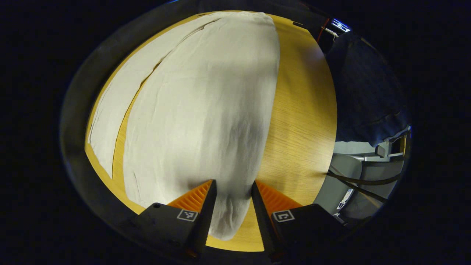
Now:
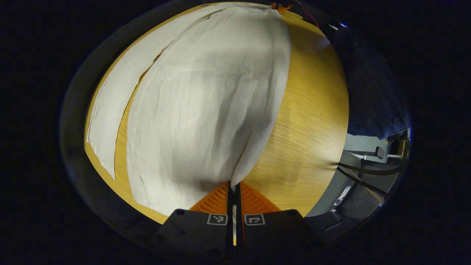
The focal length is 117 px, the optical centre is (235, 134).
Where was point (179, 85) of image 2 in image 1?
[175, 90]
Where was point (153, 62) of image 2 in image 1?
[153, 69]
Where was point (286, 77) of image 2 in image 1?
[270, 79]
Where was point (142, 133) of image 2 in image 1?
[140, 133]
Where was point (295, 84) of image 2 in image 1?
[280, 85]
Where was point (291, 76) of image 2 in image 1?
[276, 78]
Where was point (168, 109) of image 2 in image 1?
[164, 110]
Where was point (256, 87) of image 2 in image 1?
[242, 90]
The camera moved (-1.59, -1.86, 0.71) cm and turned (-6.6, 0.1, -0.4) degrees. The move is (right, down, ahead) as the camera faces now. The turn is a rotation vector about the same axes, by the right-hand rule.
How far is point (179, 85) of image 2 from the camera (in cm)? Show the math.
Same point in image 1: (175, 90)
Lens distortion: too large to triangulate
Estimated depth ≈ 13.4 cm
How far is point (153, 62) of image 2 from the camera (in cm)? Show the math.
Same point in image 1: (153, 69)
Lens distortion: too large to triangulate
Estimated depth ≈ 13.9 cm
